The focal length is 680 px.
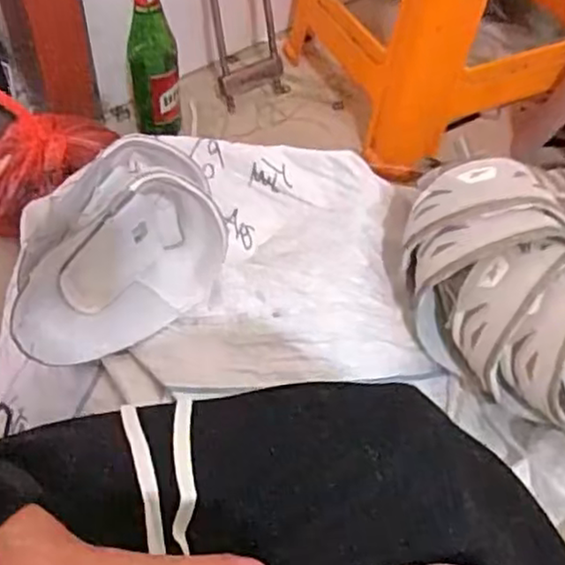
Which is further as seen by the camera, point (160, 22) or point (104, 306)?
point (160, 22)

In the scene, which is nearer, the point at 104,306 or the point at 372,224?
the point at 104,306

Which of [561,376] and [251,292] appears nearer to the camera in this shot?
[561,376]

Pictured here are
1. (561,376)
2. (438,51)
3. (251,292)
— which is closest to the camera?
(561,376)

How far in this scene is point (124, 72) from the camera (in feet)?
3.013

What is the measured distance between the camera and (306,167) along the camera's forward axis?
811 millimetres

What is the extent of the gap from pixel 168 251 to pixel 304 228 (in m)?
0.157

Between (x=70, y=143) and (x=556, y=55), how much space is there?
2.129ft

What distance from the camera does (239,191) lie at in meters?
0.824

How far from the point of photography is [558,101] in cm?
97.0

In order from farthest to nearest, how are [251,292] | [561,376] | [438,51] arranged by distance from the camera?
[438,51]
[251,292]
[561,376]

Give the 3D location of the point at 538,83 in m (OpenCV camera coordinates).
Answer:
(0.338, -0.270, 0.944)

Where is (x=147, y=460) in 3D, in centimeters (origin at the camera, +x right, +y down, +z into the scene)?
(-6.9, 8.9, 34.3)

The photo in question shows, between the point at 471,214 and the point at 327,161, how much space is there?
0.619ft

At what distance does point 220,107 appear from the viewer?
1047mm

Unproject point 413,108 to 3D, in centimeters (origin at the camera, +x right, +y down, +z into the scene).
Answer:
(16.9, -23.2, 90.8)

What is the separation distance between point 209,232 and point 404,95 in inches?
13.52

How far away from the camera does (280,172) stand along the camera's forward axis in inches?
32.19

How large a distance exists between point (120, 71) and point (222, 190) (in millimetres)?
259

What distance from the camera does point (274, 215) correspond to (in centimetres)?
79.8

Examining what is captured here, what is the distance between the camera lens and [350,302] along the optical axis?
754mm

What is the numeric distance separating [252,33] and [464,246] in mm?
624

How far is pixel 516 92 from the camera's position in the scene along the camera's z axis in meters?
0.938
